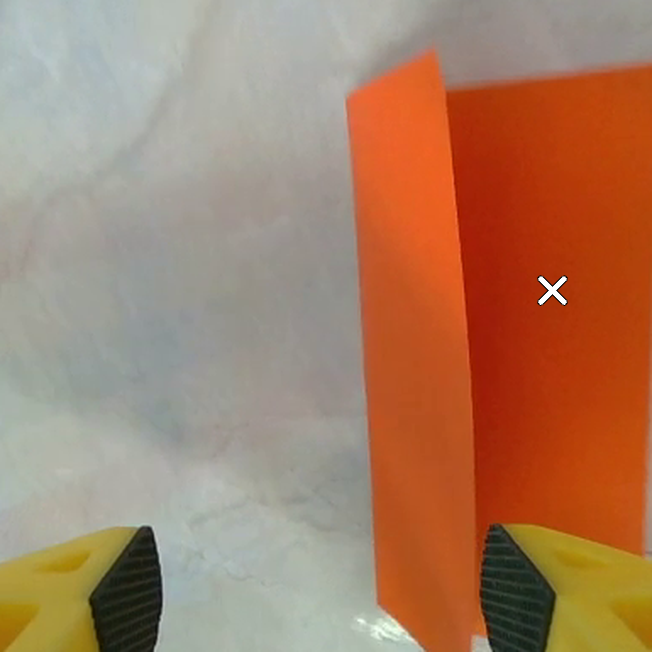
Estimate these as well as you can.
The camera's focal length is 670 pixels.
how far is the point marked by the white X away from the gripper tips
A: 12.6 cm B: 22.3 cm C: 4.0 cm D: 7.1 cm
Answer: A
